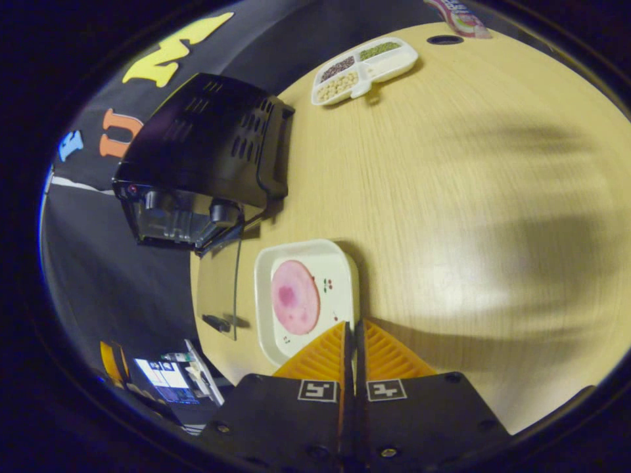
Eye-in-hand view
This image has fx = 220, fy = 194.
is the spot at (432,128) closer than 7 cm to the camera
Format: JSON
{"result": false}
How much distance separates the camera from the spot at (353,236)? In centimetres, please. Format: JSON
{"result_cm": 16.2}
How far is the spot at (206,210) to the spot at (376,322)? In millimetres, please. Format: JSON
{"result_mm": 205}
